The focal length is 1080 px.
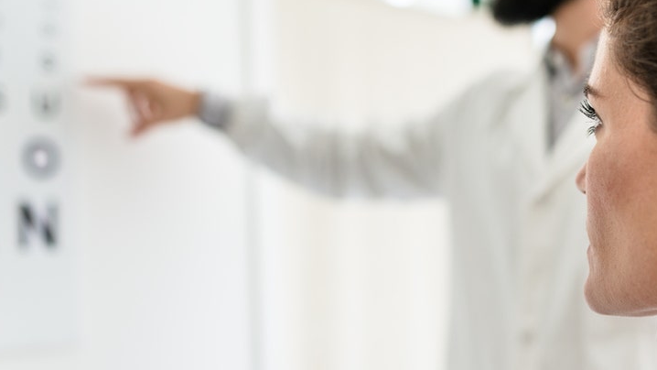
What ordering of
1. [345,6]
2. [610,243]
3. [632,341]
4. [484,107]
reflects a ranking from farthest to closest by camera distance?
[345,6]
[484,107]
[632,341]
[610,243]

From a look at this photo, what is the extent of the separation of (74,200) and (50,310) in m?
0.14

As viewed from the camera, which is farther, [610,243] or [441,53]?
[441,53]

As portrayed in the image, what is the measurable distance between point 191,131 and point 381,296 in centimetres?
63

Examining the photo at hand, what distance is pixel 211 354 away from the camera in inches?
60.1

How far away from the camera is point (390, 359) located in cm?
204

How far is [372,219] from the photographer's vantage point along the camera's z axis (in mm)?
2053

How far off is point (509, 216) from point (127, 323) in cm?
53

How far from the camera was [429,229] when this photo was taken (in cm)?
214

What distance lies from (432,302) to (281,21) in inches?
24.8

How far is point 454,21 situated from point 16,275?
119cm

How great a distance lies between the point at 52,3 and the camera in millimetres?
1390

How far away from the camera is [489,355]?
148 cm

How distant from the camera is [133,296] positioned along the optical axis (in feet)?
4.73

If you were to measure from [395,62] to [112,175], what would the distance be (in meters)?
0.82

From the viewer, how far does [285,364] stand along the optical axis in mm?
1738

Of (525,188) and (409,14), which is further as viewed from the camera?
(409,14)

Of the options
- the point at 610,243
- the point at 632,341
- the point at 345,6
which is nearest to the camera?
the point at 610,243

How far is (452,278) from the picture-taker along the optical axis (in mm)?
1572

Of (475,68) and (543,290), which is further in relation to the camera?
(475,68)

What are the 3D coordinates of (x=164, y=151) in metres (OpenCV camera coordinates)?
(-0.23, -0.05, 1.52)

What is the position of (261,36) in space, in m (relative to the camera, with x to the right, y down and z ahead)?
(-0.10, -0.23, 1.65)

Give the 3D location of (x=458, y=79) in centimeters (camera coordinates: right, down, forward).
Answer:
(27, -22, 221)
